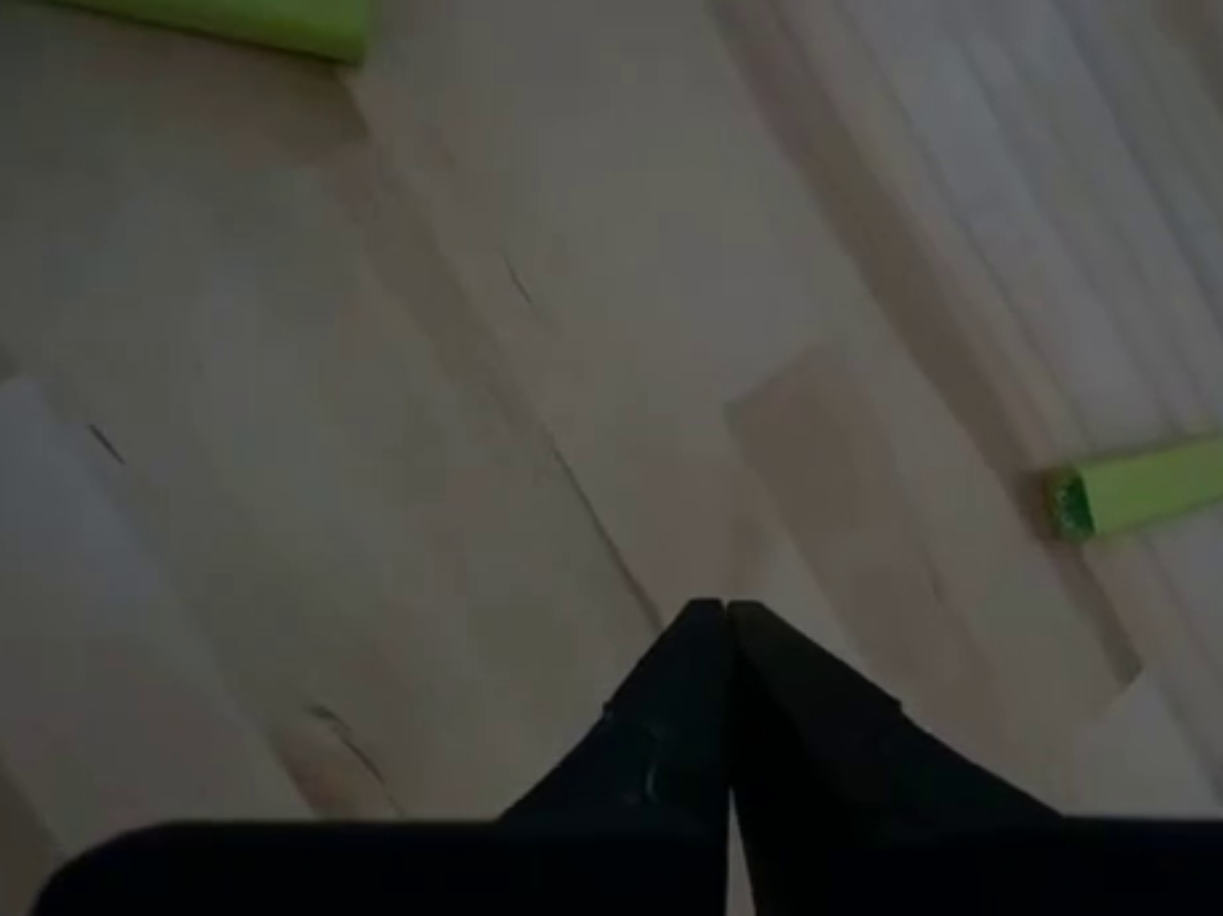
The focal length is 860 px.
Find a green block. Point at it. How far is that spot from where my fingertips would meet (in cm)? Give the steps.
Where the fingertips would meet: pixel (727, 631), depth ≈ 10.9 cm
Green block: pixel (1123, 492), depth ≈ 27.2 cm
Forward = object depth − fingertip depth = 27.2 − 10.9 = 16.3 cm
Right of the fingertips ≈ 14.2 cm
Down from the fingertips ≈ -1.6 cm
Distance = √(forward² + right² + down²) = √(16.3² + 14.2² + (-1.6)²) = 21.7 cm
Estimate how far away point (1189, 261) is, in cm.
32.0
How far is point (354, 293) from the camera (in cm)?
20.6
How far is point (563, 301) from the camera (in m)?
0.226
